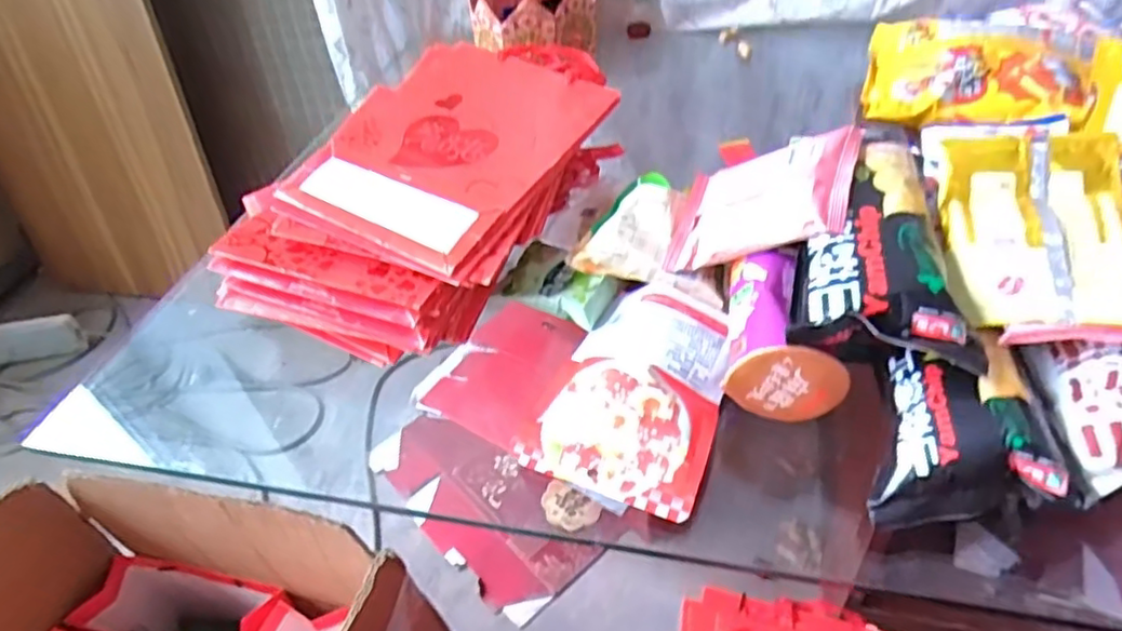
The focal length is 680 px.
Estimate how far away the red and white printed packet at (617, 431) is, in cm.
45.3
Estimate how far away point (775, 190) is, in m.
0.498
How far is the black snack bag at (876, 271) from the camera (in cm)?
45.4
